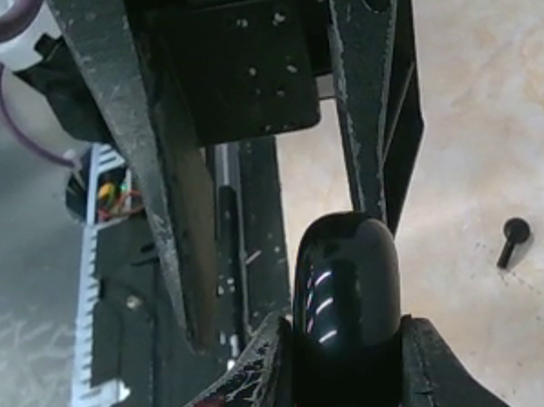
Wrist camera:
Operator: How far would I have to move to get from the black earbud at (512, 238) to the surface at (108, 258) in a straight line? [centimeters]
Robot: Around 30.5 centimeters, point to point.
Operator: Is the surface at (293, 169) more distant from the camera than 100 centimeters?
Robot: No.
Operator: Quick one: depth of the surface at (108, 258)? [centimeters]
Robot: It's 55.9 centimeters away.
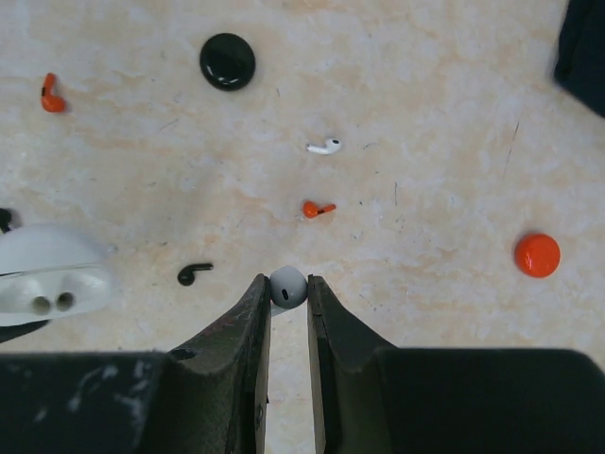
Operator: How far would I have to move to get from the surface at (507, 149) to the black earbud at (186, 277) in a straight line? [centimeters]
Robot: Around 36.1 centimeters, point to point.
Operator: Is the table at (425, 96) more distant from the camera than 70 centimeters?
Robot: No.
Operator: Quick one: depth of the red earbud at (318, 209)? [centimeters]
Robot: It's 34.9 centimeters away.
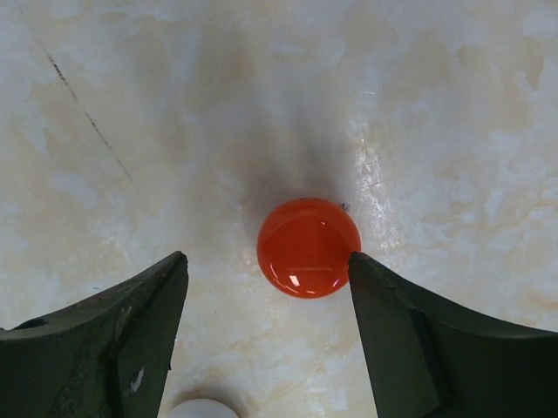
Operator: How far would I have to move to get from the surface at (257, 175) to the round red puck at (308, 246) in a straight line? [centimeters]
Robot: Around 4.3 centimeters, point to point.
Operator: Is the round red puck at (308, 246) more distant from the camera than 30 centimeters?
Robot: No.
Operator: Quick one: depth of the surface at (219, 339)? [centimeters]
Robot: It's 19.2 centimeters away.
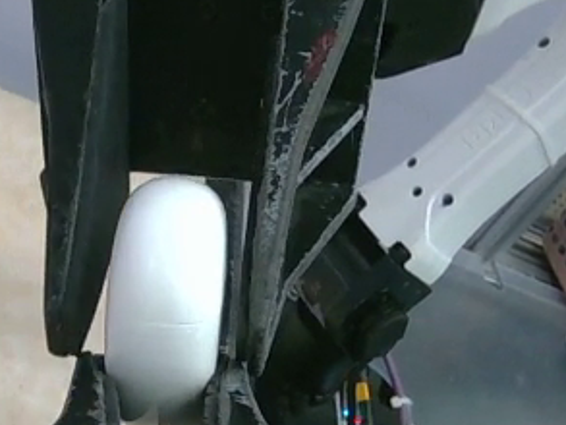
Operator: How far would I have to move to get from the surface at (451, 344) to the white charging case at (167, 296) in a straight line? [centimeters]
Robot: Around 64.4 centimeters, point to point.
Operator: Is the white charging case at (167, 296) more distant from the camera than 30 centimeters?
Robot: No.
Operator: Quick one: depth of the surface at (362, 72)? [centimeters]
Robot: It's 18.2 centimeters away.
